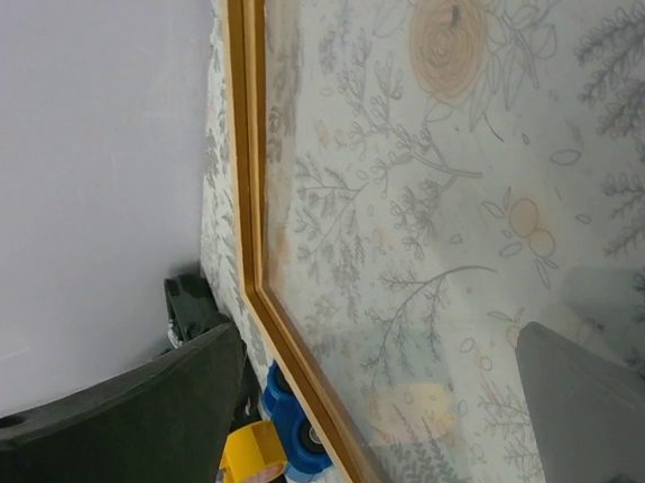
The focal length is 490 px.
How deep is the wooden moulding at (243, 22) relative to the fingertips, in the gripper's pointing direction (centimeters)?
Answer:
21.4
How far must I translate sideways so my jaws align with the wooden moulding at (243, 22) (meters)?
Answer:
left by 0.081
